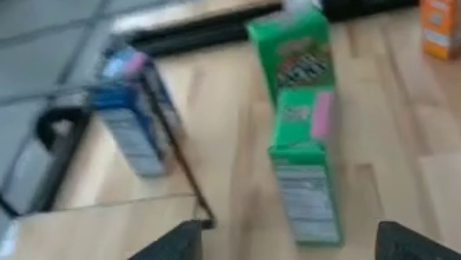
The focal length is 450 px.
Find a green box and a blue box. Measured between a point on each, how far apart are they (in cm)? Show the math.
Green box: pixel (302, 151), depth: about 30.9 cm
Blue box: pixel (122, 103), depth: about 43.2 cm
Offset across the image: about 16.8 cm
Depth offset = 43.2 - 30.9 = 12.3 cm
Total distance = sqrt(offset across the image^2 + depth offset^2) = sqrt(16.8^2 + 12.3^2) = 20.8 cm
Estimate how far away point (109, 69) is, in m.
0.451
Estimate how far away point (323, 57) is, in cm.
44.3
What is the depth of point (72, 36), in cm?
298.5
